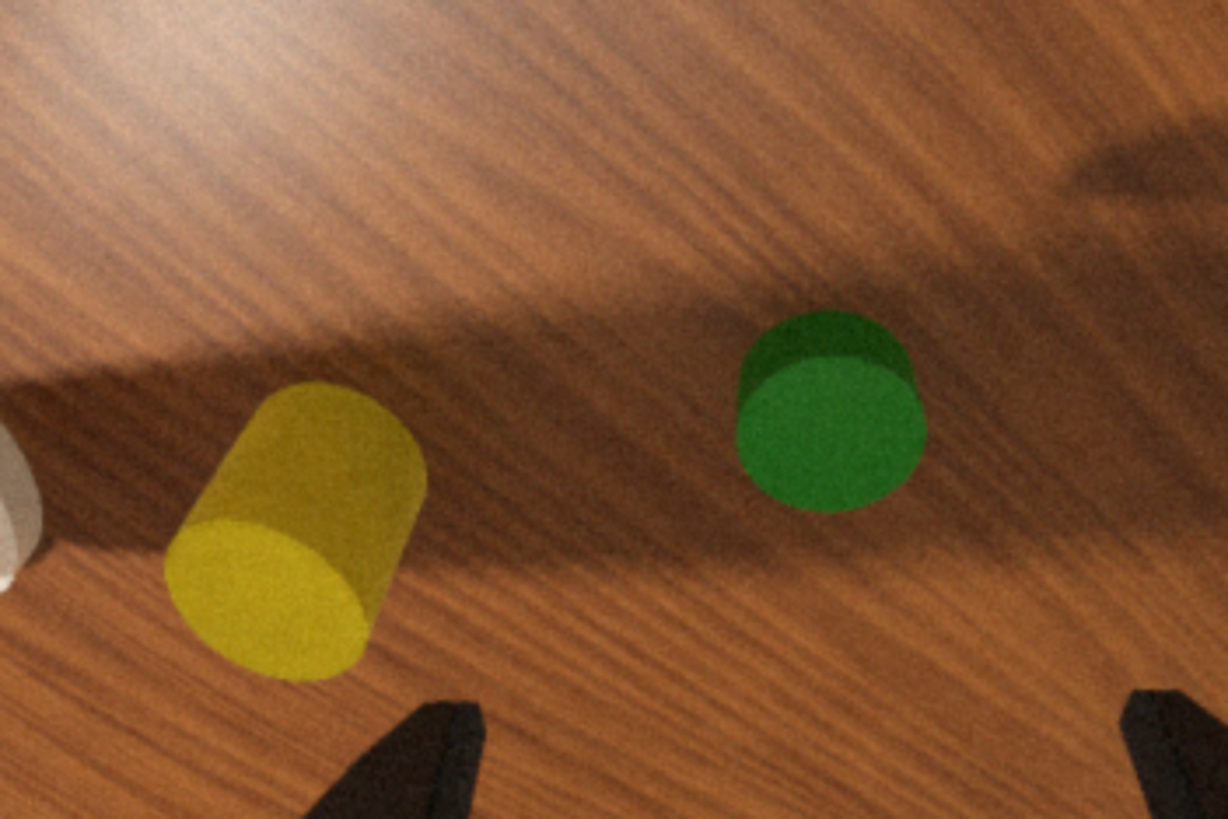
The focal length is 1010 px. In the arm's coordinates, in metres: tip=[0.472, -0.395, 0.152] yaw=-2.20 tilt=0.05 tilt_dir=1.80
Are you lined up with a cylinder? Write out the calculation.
Cylinder: pixel (827, 411)
Going straight down, the gripper lands at: (786, 223)
Offset right in the image ~ 0.009 m
Offset up in the image ~ -0.035 m
Image right, in the arm's axes = (cos(yaw), sin(yaw)) = (cos(-2.20), sin(-2.20)) = (-0.589, -0.808)
Image up, in the arm's axes = (-sin(yaw), cos(yaw)) = (0.808, -0.589)
Move = offset right * image right + offset up * image up = 0.009 * (-0.589, -0.808) + (-0.035) * (0.808, -0.589) = (-0.034, 0.013) m
Goal = tip + move = (0.472, -0.395) + (-0.034, 0.013) = (0.438, -0.382) m
Distance to move = sqrt((-0.034)**2 + 0.013**2) = 0.036 m
Lined up (within 0.02 m)? 0.036 >= 0.02, so no
